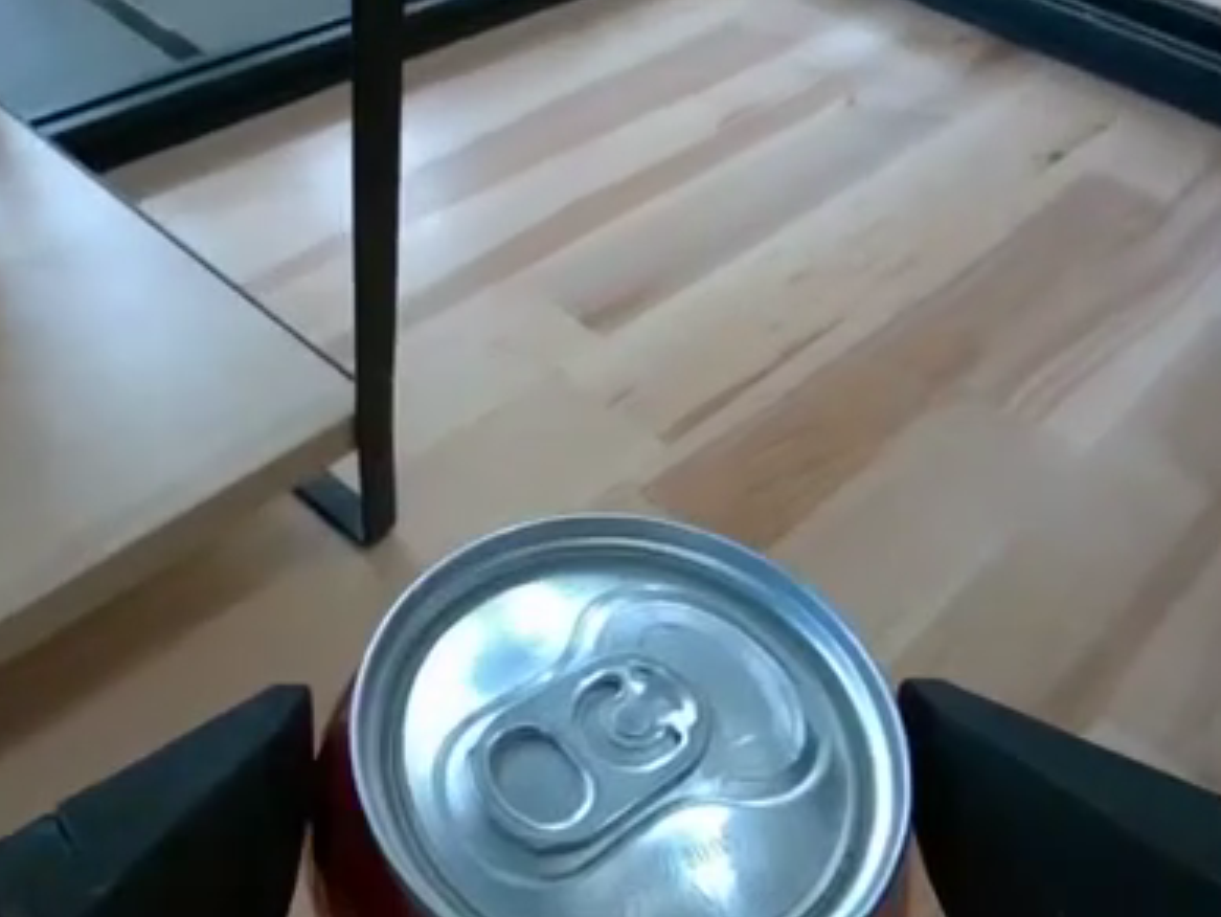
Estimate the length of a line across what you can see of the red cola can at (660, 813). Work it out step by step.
Real size ≈ 5.6 cm
Opposite edges: (318, 813), (908, 813)
Apparent size = 908 - 318 = 590 px
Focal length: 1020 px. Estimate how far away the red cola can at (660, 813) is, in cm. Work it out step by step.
Depth = focal length × real size / apparent size = 1020 × 5.6 / 590 = 9.7 cm
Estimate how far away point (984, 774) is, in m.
0.089
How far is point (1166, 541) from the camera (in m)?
0.292
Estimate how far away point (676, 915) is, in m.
0.088
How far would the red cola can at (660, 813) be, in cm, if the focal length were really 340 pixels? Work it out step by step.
Depth = focal length × real size / apparent size = 340 × 5.6 / 590 = 3.2 cm
